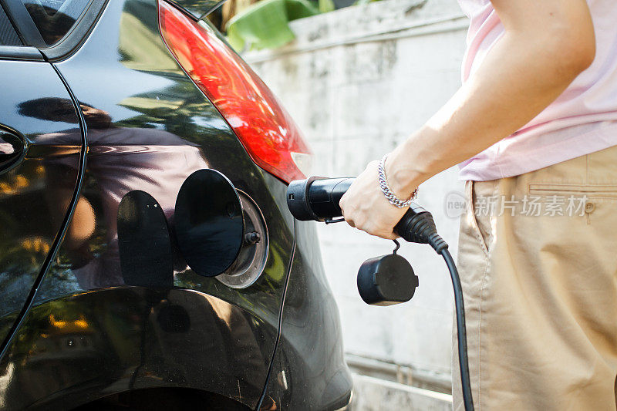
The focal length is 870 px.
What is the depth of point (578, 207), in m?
1.058
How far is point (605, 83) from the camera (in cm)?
104.5
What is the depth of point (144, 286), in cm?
112.9
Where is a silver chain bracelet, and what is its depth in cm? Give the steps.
Pixel: (389, 191)
Opposite edges: (379, 161), (405, 207)
Size in the image = √((405 − 379)² + (207 − 161)²) = 53 px
True size ≈ 6.4 cm
Depth = focal length × true size ÷ size in the image = 870 × 6.4 ÷ 53 = 105.1 cm
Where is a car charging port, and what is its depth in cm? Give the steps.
Pixel: (248, 247)
Opposite edges: (241, 288), (256, 203)
Size in the image = √((256 − 241)² + (288 − 203)²) = 86 px
True size ≈ 11.9 cm
Depth = focal length × true size ÷ size in the image = 870 × 11.9 ÷ 86 = 120.4 cm
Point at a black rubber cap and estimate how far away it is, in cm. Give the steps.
Pixel: (386, 281)
Opposite edges: (358, 282), (417, 278)
Size in the image = √((417 − 358)² + (282 − 278)²) = 59 px
True size ≈ 7.6 cm
Depth = focal length × true size ÷ size in the image = 870 × 7.6 ÷ 59 = 112.1 cm
